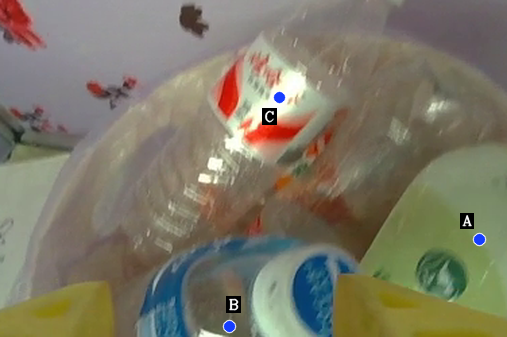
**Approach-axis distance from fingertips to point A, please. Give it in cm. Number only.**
7.9

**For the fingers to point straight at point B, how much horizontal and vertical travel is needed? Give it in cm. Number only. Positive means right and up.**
+0.4, -6.8

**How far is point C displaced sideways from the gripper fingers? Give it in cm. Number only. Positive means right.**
+3.2

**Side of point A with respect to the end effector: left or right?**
right

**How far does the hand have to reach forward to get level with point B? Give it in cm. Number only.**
5.5

